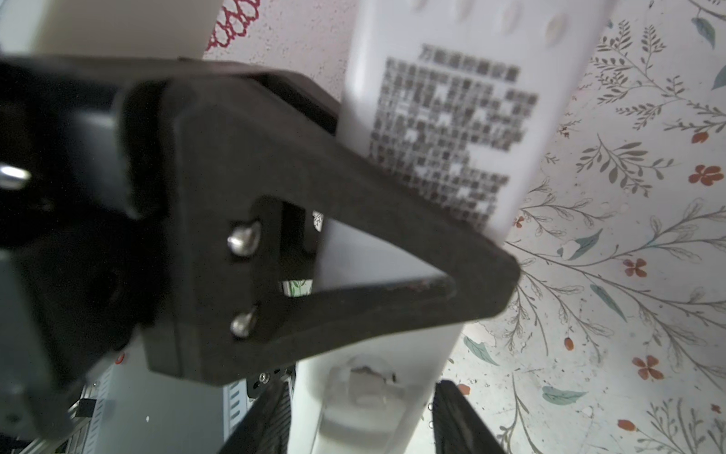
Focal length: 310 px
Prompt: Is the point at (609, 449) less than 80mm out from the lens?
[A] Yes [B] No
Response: [B]

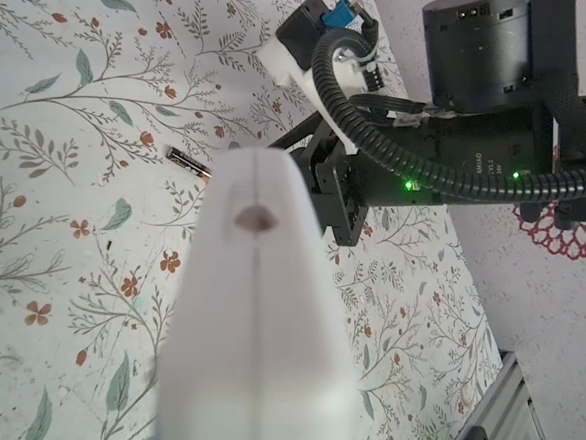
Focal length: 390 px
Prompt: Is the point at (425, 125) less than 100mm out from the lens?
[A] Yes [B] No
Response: [B]

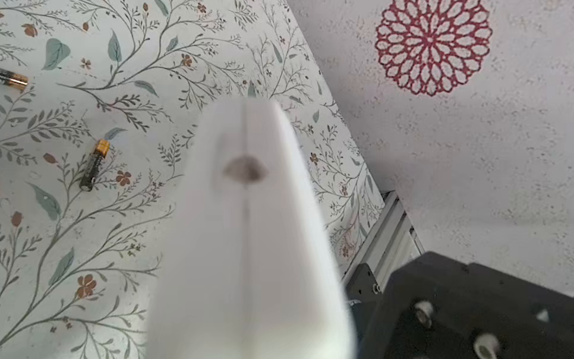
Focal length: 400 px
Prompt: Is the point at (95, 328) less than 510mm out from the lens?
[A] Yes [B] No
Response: [A]

